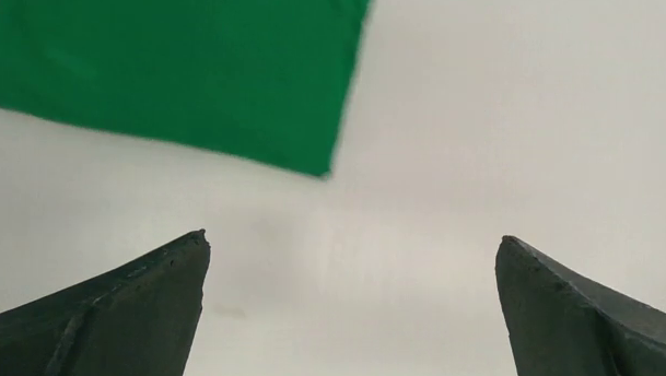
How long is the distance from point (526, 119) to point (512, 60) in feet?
0.199

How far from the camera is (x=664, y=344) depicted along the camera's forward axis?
6.5 centimetres

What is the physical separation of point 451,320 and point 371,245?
10.0cm

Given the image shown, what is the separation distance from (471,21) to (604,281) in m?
0.289

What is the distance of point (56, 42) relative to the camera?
0.373 m

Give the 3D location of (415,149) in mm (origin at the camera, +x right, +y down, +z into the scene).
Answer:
(74, -35, 419)

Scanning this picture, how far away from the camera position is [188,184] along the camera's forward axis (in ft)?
1.253

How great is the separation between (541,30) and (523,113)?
0.093m

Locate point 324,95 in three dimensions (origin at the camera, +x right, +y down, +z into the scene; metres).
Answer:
(-0.007, -0.080, 0.408)

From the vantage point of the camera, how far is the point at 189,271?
0.448ft

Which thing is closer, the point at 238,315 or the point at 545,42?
the point at 238,315

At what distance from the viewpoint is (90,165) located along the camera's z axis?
0.371 metres

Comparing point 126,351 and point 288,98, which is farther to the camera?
point 288,98

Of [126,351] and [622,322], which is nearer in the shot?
[622,322]

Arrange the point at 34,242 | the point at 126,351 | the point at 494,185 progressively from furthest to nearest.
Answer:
the point at 494,185
the point at 34,242
the point at 126,351

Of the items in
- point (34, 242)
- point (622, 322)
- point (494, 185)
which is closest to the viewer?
point (622, 322)

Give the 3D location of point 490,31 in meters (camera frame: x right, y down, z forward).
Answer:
(0.155, -0.155, 0.443)

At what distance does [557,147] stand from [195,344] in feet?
1.219

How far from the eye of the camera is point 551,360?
101 mm

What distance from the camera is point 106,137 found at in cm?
37.4

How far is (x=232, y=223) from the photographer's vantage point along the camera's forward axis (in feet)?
1.265

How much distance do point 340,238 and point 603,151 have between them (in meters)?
0.289

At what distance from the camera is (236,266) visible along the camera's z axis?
1.260 ft
